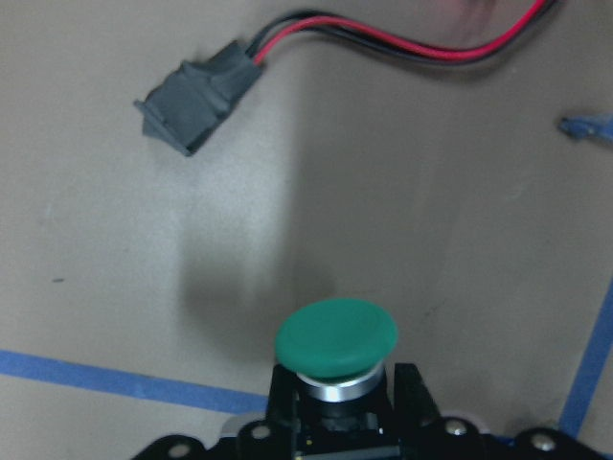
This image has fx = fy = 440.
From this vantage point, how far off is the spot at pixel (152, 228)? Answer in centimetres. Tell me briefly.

That's 15.4 cm.

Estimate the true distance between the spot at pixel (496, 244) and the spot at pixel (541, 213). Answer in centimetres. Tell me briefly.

It's about 1.9 cm.

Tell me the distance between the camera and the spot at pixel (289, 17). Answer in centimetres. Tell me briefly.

14.1 cm, roughly.

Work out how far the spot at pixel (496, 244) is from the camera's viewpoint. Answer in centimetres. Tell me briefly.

I'd estimate 16.2 cm.

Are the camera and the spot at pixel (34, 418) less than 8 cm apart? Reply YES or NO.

NO

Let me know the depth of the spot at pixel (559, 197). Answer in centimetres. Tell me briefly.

The depth is 15.9 cm.

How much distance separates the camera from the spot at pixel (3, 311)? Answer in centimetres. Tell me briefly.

15.8 cm.

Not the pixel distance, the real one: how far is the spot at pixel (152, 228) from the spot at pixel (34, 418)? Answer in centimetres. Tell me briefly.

I'd say 8.9 cm.

